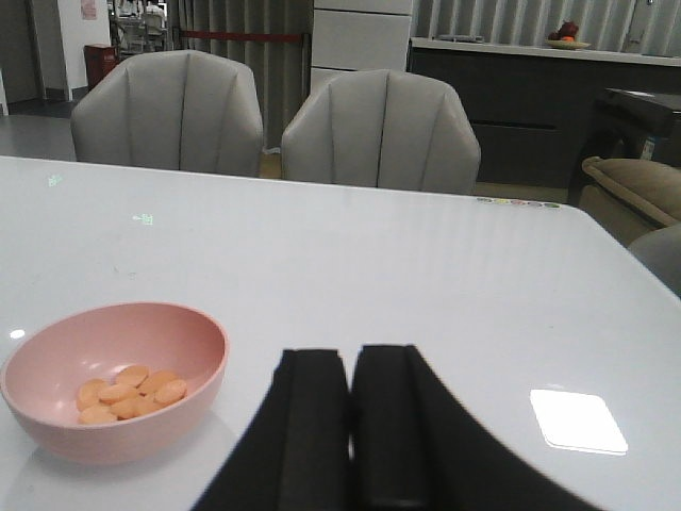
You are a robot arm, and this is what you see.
The spot at <569, 461> appears at a camera distance of 359 millimeters.
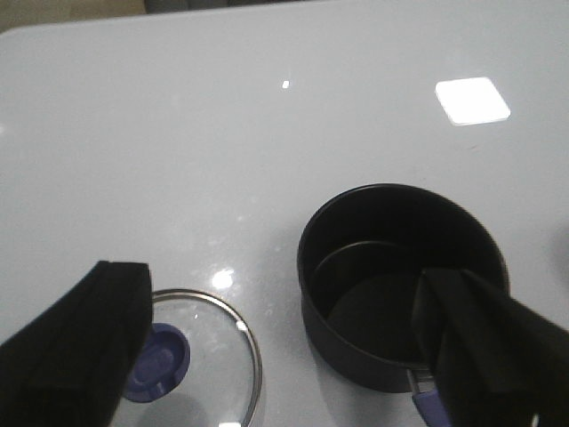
The spot at <470, 142> appears at a camera distance of 574 millimeters.
